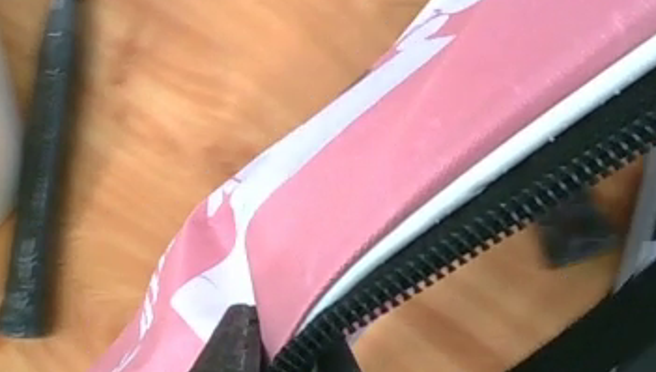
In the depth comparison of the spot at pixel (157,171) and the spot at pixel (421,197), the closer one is the spot at pixel (421,197).
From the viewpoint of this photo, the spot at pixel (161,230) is 409 millimetres away.
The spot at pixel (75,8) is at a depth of 430 millimetres.
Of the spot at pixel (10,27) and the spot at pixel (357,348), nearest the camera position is the spot at pixel (357,348).
